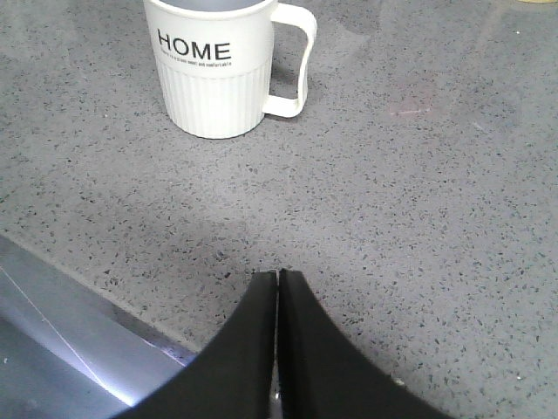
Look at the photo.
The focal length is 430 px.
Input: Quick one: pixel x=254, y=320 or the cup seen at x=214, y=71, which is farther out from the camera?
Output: The cup seen at x=214, y=71.
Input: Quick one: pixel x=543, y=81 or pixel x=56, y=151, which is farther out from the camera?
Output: Pixel x=543, y=81.
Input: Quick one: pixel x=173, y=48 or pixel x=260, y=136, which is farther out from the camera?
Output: Pixel x=260, y=136.
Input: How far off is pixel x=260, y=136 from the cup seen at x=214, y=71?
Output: 6.7 centimetres.
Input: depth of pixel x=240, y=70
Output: 27.0 centimetres.
